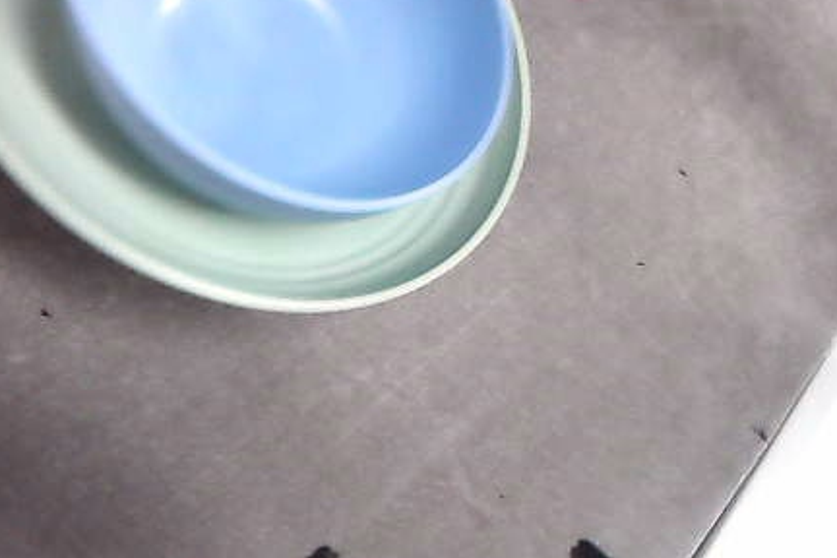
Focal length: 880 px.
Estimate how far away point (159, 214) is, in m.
0.33
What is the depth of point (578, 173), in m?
0.47
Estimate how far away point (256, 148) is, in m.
0.35
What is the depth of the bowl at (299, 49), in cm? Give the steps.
Real size ≈ 16.4 cm
Edges: (80, 54), (512, 54)
Apparent size = 512 − 80 = 432 px
Distance = focal length × real size / apparent size = 880 × 16.4 / 432 = 33.4 cm
